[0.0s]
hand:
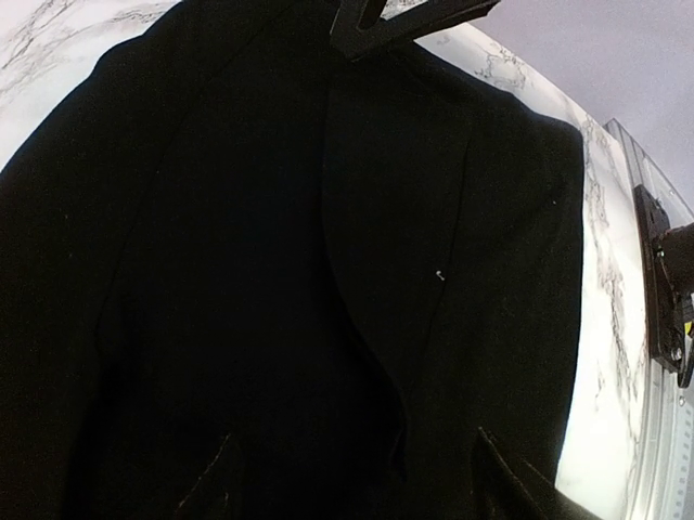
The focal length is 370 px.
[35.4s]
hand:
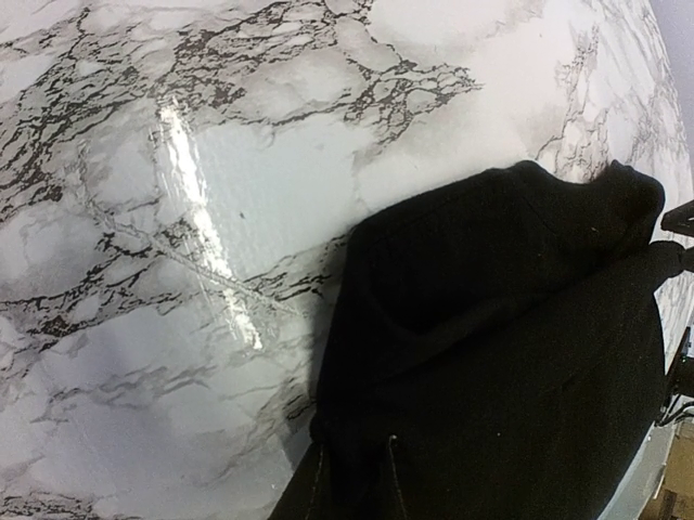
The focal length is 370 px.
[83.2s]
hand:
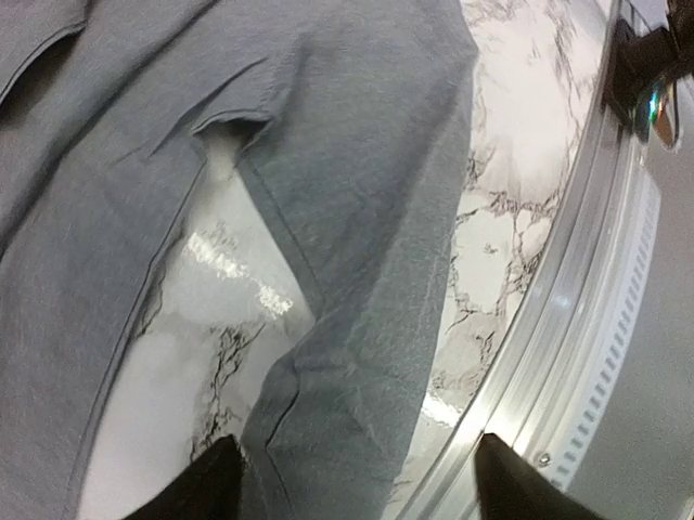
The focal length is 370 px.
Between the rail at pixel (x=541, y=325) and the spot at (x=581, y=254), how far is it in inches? 2.5
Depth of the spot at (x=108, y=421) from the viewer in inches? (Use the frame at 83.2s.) 4.8
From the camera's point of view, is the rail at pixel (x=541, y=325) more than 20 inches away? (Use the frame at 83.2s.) nope
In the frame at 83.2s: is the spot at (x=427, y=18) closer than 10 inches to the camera yep
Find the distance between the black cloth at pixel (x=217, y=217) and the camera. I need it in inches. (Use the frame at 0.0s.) 5.3
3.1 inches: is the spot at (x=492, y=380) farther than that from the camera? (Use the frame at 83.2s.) yep
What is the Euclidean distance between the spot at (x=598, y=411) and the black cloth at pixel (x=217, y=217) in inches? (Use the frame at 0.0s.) 9.2
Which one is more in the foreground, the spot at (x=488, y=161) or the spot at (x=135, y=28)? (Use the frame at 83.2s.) spot at (x=135, y=28)
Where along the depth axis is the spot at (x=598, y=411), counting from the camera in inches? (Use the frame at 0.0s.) 7.0
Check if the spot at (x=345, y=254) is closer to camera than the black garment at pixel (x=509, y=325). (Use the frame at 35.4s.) yep
